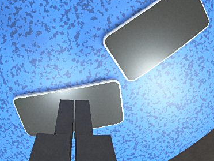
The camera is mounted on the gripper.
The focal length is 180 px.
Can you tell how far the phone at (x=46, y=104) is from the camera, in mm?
Depth: 242 mm.

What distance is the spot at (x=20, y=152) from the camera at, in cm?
I'd say 28.8 cm.

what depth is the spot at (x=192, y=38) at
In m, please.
It's about 0.234 m away.

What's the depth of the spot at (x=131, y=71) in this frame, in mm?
About 238 mm from the camera.

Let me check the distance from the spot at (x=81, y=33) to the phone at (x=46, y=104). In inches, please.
Roughly 4.4 in in a straight line.

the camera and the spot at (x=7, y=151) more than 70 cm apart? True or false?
false

